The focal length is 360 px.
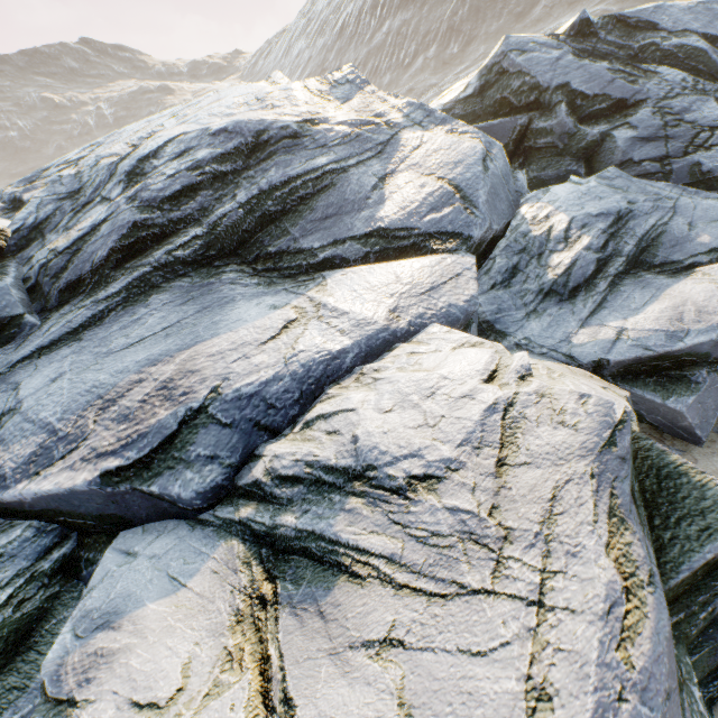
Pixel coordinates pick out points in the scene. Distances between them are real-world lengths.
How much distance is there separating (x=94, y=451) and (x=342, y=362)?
3.82m

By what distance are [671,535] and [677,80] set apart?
51.4 feet

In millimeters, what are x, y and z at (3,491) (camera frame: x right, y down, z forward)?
(-5077, 1901, 5133)

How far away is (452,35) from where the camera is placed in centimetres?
6125

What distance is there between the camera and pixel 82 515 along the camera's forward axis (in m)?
5.33

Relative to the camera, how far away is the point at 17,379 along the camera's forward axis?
719 cm

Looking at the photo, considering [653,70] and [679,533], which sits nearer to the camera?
[679,533]

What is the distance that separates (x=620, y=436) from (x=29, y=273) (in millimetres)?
12490

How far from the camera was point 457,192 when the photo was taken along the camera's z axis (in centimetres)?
874

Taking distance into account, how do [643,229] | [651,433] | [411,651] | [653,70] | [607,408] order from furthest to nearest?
[653,70], [643,229], [651,433], [607,408], [411,651]

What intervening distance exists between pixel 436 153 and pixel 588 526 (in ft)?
32.5

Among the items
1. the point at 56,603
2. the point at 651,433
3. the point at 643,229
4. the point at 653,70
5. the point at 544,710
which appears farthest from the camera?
the point at 653,70

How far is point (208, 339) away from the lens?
6562mm

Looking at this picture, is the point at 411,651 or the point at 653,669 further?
the point at 411,651

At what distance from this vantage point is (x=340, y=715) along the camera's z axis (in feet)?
9.02

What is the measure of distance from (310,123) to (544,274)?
310 inches

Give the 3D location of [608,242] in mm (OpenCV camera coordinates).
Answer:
(5878, -2734, 8453)

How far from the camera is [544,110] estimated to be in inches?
513

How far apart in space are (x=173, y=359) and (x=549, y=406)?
5.86 metres

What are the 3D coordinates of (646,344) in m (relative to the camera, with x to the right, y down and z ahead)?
(5.39, -0.26, 6.72)

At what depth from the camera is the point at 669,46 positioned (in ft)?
40.5

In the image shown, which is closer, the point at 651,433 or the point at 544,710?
the point at 544,710

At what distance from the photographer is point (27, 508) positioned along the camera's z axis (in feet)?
17.5
